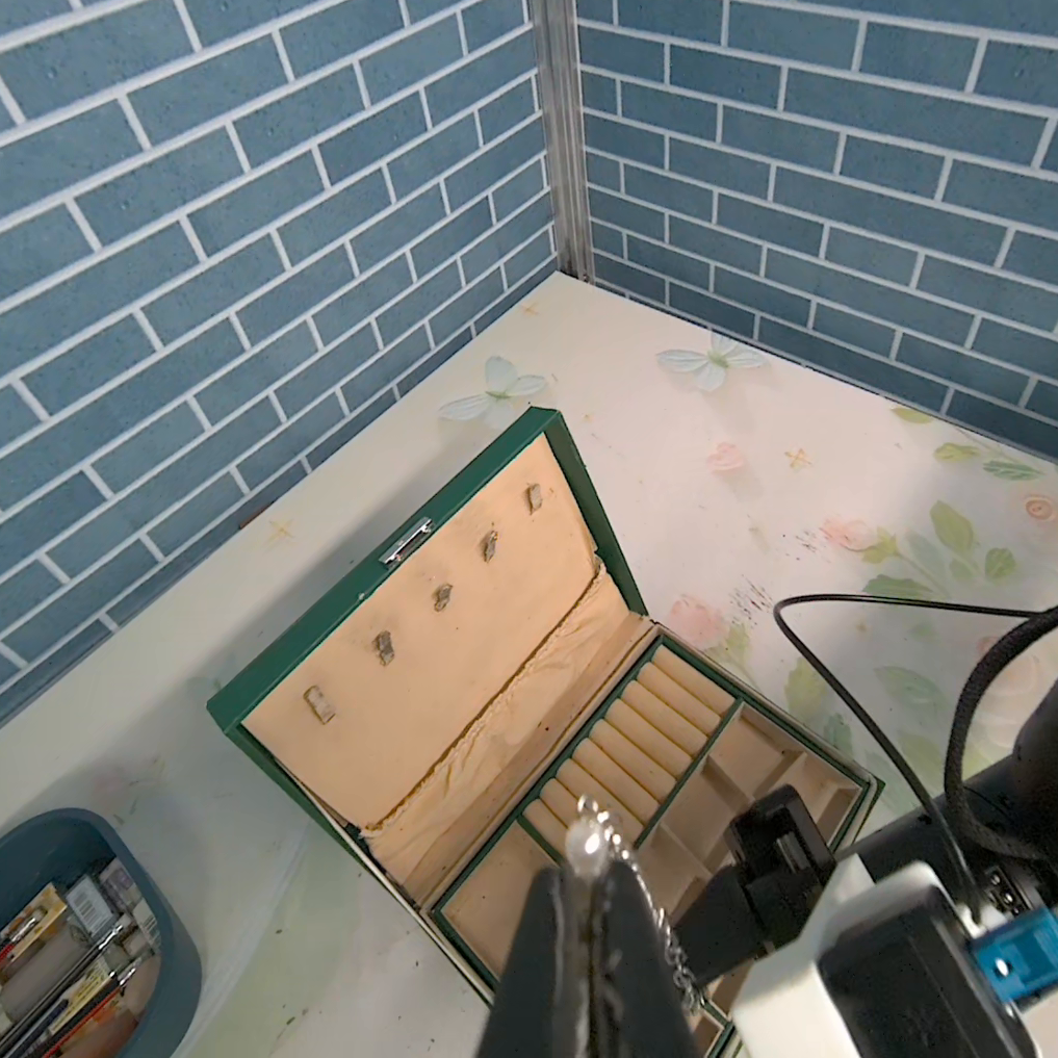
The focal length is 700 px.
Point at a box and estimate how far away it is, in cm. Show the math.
Location: (485, 652)
Edges: (392, 892), (673, 638)
Size in pixels = √((673 - 392)² + (892 - 638)²) = 379 px
True size ≈ 22.4 cm
Distance from the camera = focal length × true size / size in pixels = 700 × 22.4 / 379 = 41.4 cm
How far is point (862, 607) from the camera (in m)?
0.556
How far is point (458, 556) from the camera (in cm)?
40.5
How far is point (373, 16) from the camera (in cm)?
58.6
